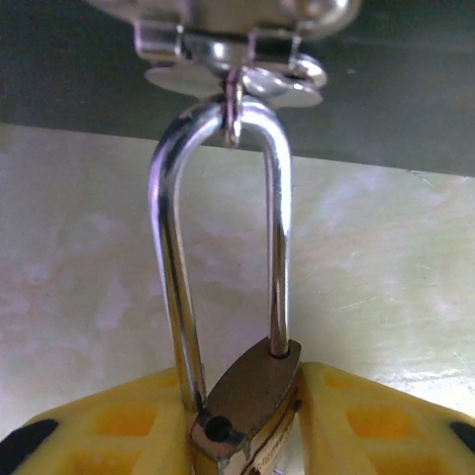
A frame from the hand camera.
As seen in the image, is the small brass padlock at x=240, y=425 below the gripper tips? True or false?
True

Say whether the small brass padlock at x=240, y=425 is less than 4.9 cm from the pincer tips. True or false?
True

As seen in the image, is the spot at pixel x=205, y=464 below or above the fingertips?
Below

